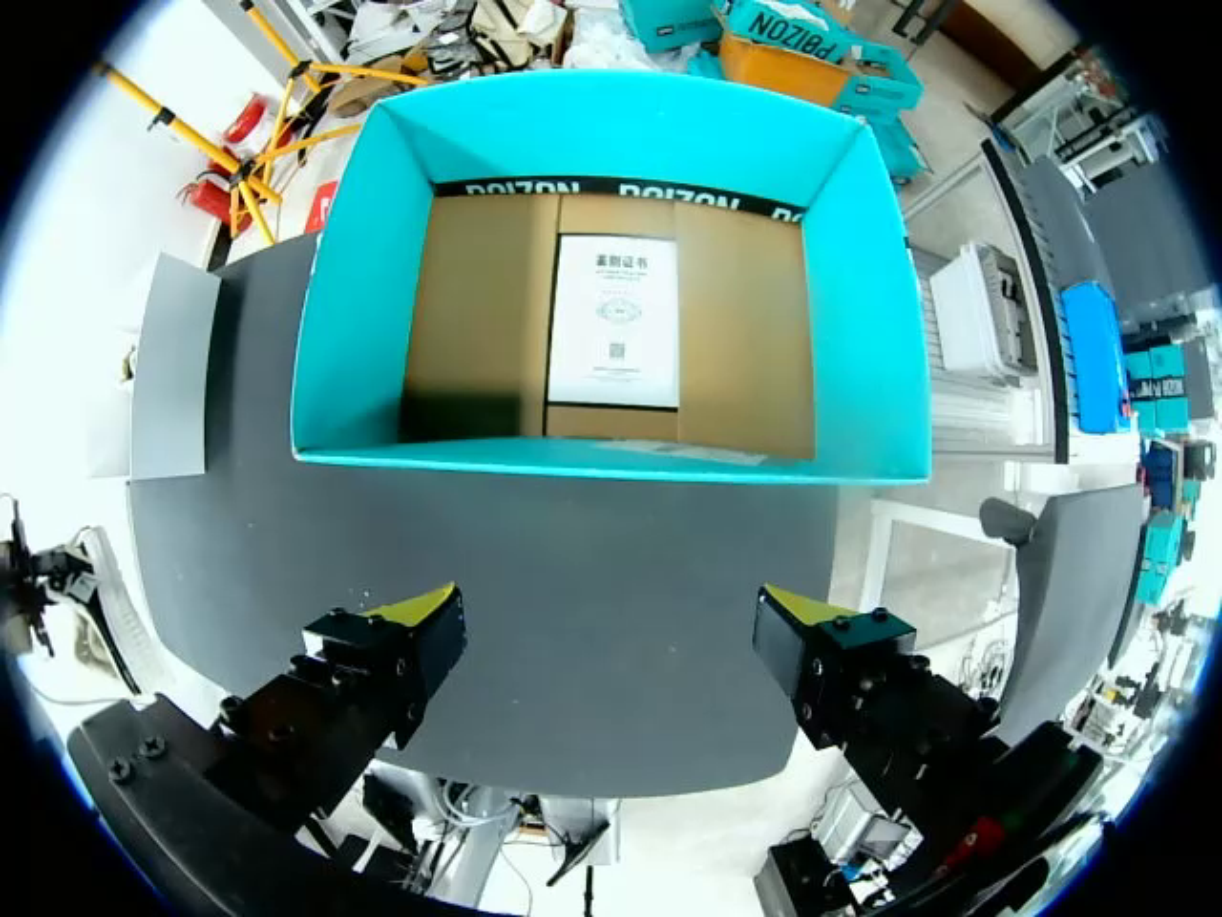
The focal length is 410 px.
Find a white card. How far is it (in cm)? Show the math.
Position in the image: (615, 318)
Edges: (553, 319), (677, 324)
Apparent size = √((677 − 553)² + (324 − 319)²) = 124 px
True size ≈ 11.2 cm
Distance from the camera = focal length × true size ÷ apparent size = 410 × 11.2 ÷ 124 = 37.0 cm
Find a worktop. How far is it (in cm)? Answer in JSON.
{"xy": [611, 554], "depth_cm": 35.0}
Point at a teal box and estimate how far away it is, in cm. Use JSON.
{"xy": [354, 266], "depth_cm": 23.2}
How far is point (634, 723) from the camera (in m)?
0.353
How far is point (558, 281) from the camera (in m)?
0.348
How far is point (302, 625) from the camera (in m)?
0.346
